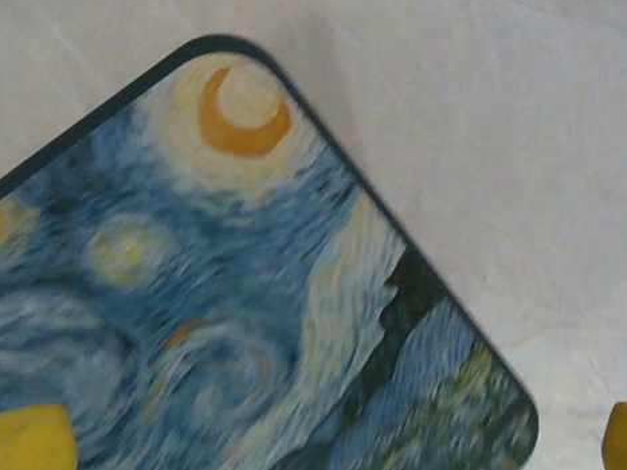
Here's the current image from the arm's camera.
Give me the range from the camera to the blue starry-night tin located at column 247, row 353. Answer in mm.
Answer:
I'd say 123 millimeters.
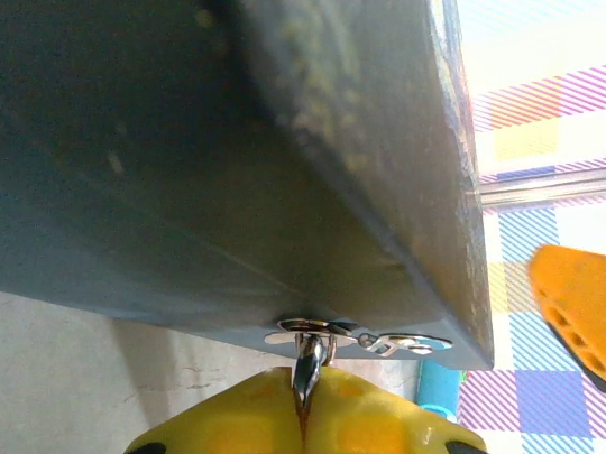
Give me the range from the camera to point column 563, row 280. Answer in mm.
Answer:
I'd say 198 millimeters.
